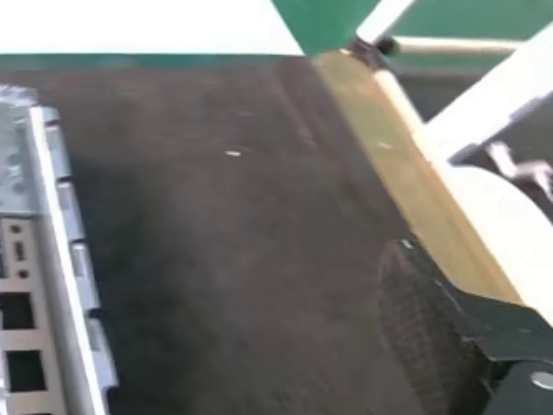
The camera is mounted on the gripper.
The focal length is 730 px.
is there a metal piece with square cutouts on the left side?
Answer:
yes, there's a silvery metal piece with dark square openings along the left edge.
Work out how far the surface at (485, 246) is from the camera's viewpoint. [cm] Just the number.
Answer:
37.0
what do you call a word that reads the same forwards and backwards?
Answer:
a word like that is called a palindrome.
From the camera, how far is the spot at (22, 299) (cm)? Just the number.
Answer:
20.9
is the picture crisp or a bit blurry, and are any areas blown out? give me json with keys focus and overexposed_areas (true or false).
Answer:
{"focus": "a bit blurry", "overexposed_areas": true}
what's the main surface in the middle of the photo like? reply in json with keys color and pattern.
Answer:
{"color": "dark brownish grey", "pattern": "mostly plain with faint smudges"}
